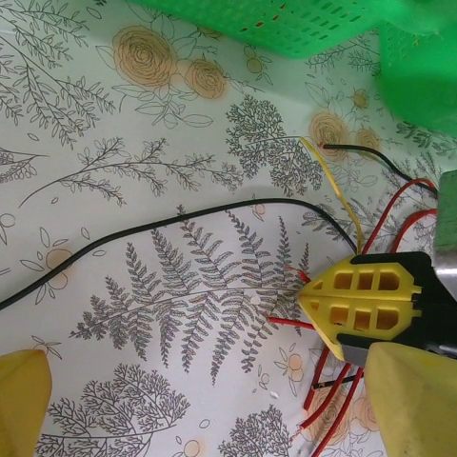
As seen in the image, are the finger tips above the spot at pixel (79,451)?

Yes.

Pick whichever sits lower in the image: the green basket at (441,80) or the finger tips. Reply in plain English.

The finger tips are lower in the image.

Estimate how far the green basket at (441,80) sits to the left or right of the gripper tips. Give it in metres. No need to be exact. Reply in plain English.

Just about 0.17 meters to the right.

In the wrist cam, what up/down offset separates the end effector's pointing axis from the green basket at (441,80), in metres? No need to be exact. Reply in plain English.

0.05 meters up in the tool frame.

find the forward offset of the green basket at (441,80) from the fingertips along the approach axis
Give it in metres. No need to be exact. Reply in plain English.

0.21 meters or so.

